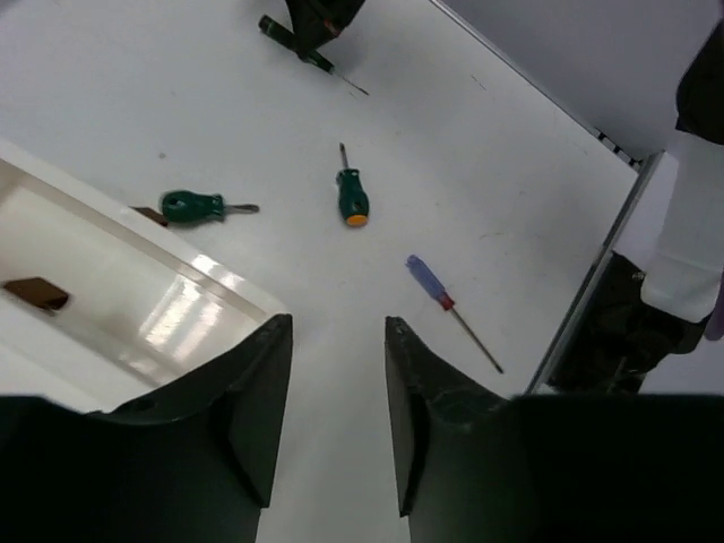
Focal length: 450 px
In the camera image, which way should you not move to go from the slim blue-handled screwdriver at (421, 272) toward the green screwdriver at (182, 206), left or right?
Right
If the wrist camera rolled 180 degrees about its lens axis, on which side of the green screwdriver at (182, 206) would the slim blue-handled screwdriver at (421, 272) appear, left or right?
Left
